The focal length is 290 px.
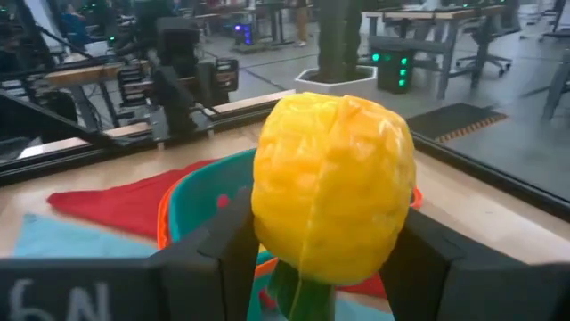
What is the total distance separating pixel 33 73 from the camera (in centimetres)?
174.4

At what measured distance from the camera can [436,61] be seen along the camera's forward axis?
3335 millimetres

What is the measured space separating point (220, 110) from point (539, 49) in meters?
5.523

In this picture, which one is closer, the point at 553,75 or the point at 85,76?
the point at 85,76

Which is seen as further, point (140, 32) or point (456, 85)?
point (456, 85)

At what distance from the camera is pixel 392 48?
3274mm

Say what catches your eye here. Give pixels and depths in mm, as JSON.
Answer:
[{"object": "yellow ribbed fruit", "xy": [334, 182], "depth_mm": 70}]

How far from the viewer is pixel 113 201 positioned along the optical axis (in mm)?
447

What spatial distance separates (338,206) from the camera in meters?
0.071

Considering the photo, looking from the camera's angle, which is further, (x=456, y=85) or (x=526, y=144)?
(x=456, y=85)

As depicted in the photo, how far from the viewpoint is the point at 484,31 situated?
10.417 ft

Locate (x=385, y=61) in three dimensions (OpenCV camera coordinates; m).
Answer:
(1.185, -1.145, 3.401)

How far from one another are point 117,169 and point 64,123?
0.123m

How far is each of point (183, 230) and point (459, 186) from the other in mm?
382

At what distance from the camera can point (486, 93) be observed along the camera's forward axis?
3144mm

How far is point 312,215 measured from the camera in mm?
72

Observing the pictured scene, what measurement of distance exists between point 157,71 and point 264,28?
5.041m

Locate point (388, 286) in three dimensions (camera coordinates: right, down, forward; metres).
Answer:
(0.031, 0.037, 0.085)
